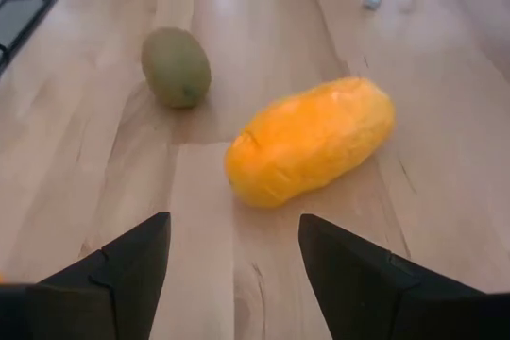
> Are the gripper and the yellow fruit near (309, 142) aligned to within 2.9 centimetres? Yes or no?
no
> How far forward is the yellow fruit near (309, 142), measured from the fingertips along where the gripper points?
0.052 metres
